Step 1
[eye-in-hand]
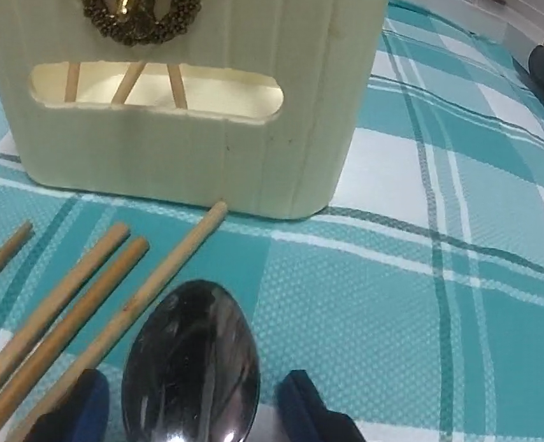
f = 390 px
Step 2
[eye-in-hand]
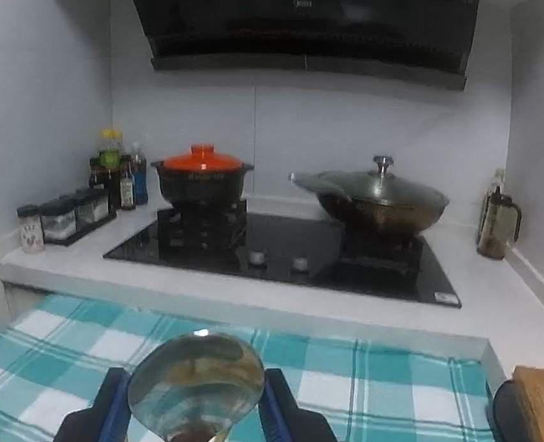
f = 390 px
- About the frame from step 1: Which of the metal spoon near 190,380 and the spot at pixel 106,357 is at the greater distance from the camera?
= spot at pixel 106,357
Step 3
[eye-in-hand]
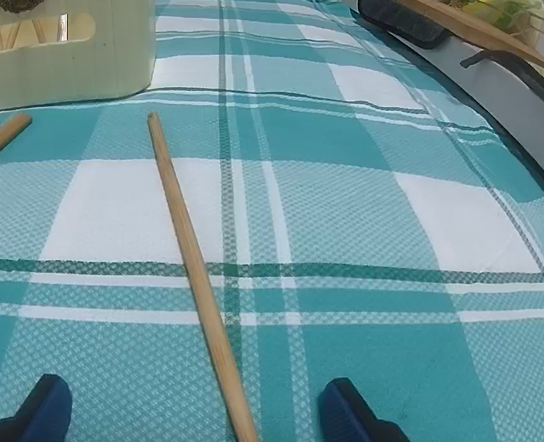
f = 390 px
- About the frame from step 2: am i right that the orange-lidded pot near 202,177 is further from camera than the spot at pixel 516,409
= yes
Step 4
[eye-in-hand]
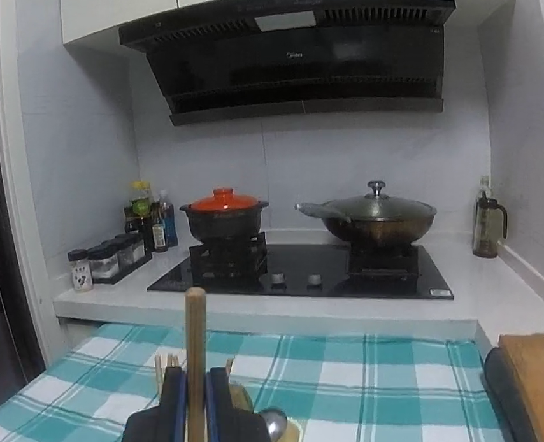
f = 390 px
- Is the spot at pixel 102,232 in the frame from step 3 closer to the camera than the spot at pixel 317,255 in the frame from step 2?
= yes
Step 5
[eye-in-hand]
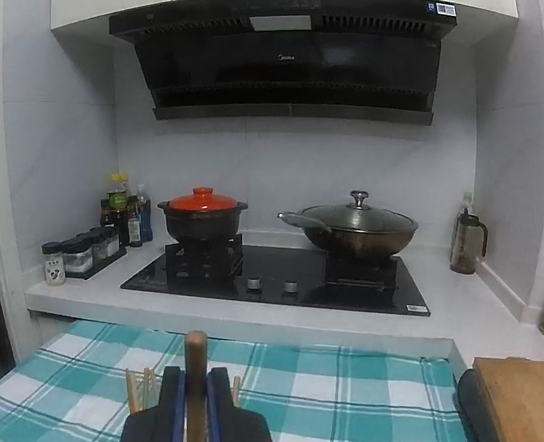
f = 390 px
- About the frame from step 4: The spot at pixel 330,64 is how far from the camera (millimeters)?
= 1070
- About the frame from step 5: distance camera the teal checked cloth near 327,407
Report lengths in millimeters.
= 594
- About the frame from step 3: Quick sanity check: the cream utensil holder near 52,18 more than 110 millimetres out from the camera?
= yes
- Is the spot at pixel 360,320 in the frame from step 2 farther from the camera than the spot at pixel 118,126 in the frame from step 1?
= yes
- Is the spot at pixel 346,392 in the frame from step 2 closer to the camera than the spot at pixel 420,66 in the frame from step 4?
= yes
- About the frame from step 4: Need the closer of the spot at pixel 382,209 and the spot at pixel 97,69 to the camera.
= spot at pixel 382,209
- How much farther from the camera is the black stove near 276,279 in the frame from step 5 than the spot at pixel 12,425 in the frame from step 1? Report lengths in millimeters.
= 909
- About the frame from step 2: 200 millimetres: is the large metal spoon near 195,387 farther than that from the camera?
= no
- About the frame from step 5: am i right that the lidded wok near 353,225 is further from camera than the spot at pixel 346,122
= no
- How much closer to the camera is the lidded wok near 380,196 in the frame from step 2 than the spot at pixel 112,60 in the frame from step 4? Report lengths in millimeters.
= 469
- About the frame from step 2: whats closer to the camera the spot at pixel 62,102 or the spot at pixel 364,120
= spot at pixel 62,102
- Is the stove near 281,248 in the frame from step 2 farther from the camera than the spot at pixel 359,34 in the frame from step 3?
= yes
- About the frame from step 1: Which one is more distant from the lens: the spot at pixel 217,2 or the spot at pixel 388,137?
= spot at pixel 388,137
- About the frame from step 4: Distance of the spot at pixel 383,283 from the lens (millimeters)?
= 917
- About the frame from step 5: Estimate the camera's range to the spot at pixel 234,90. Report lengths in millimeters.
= 1157
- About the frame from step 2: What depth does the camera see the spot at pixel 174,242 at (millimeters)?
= 873
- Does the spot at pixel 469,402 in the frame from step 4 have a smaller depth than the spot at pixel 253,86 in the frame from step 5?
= yes
